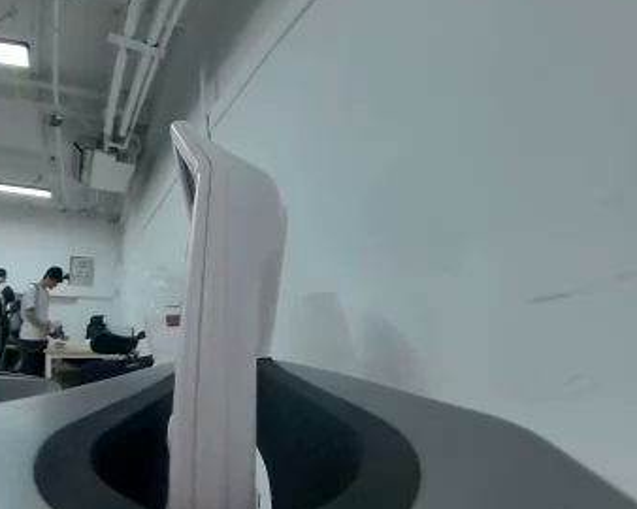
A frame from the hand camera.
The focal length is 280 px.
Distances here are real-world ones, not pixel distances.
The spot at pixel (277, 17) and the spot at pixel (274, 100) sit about 452 millimetres from each other.
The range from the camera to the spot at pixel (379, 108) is 668 millimetres.
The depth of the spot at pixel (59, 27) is 1367 millimetres.
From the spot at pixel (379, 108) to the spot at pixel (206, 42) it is 1885 millimetres.
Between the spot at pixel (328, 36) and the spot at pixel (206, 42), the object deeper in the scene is the spot at pixel (206, 42).
